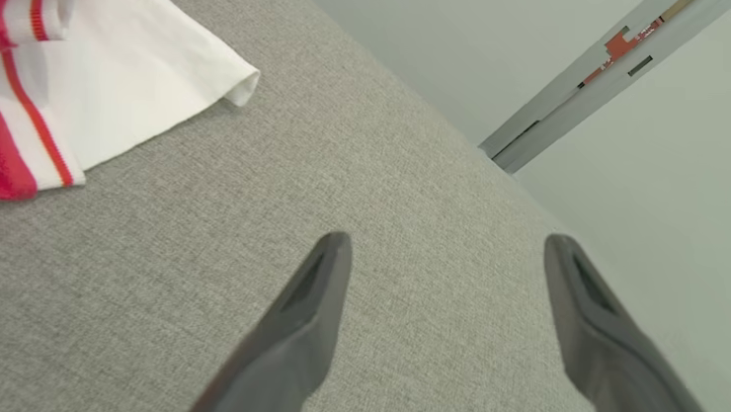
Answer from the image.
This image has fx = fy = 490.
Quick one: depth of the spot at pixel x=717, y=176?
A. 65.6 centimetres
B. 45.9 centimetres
A. 65.6 centimetres
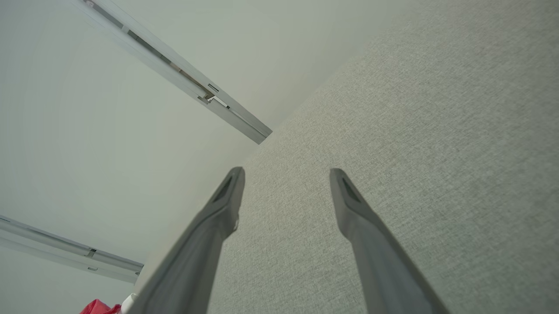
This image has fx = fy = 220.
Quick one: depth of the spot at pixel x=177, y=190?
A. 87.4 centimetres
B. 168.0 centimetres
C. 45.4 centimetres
A. 87.4 centimetres
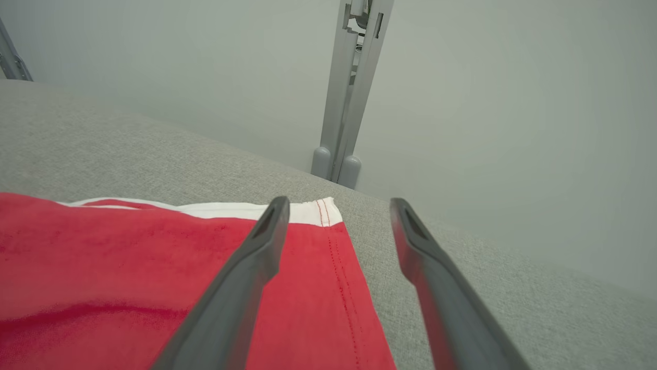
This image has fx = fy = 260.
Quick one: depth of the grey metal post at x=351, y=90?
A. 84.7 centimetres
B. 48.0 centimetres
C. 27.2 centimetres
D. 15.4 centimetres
B. 48.0 centimetres
